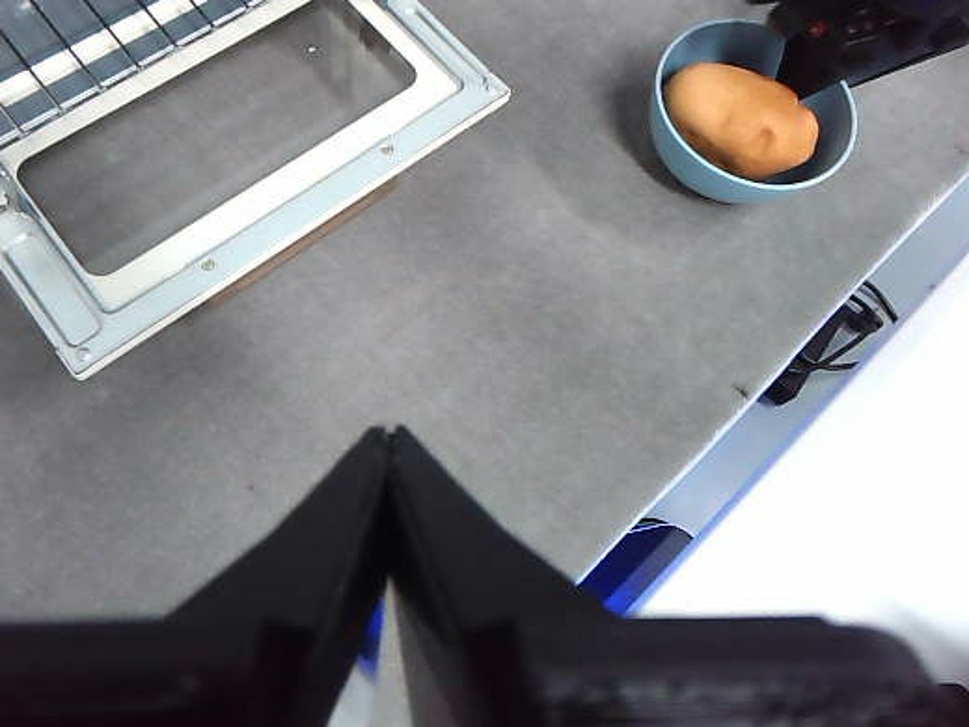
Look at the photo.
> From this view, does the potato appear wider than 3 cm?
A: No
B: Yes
B: Yes
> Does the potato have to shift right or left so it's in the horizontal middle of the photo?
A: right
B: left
B: left
